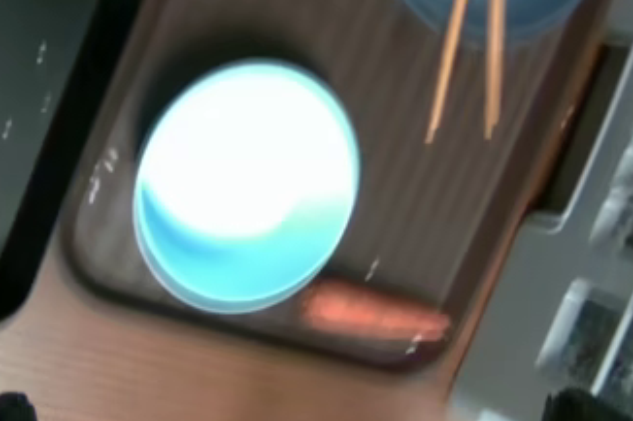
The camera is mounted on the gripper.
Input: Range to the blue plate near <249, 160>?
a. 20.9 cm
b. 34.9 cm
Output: b
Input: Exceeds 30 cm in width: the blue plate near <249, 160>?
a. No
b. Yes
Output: a
